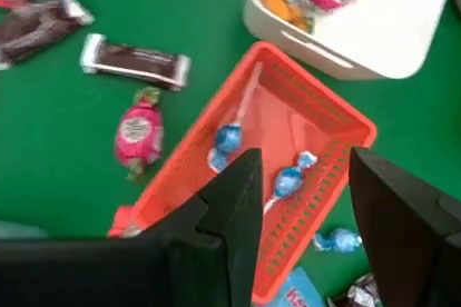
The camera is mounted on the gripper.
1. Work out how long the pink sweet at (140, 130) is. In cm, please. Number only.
7.2
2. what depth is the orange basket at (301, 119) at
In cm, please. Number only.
31.7
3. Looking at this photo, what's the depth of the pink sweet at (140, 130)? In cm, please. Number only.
27.4
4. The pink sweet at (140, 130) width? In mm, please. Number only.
33
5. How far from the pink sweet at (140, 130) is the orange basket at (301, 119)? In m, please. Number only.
0.133
